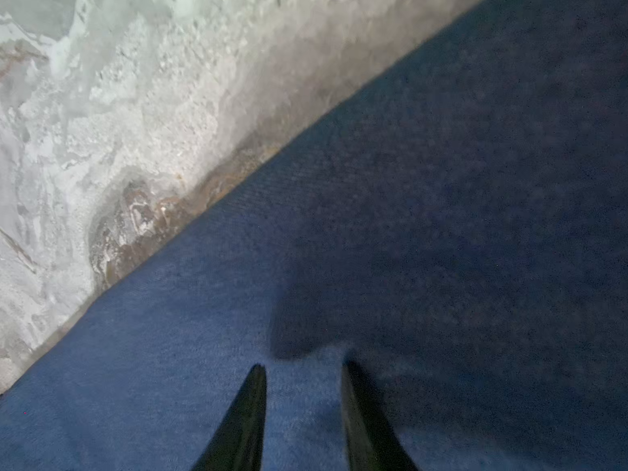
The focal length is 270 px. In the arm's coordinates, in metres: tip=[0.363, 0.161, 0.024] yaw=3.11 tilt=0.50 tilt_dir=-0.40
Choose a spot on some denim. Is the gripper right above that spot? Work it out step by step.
Denim: pixel (469, 239)
Going straight down, the gripper lands at: (309, 364)
Offset right in the image ≈ 0.043 m
Offset up in the image ≈ 0.051 m
Image right, in the arm's axes = (cos(yaw), sin(yaw)) = (cos(3.11), sin(3.11)) = (-1.000, 0.032)
Image up, in the arm's axes = (-sin(yaw), cos(yaw)) = (-0.032, -1.000)
Move = offset right · image right + offset up · image up = 0.043 · (-1.000, 0.032) + 0.051 · (-0.032, -1.000) = (-0.045, -0.050) m
Goal = tip + move = (0.363, 0.161) + (-0.045, -0.050) = (0.318, 0.111) m
Length of the move = √((-0.045)² + (-0.050)²) = 0.067 m
Lined up (within 0.02 m)? 0.067 ≥ 0.02, so no
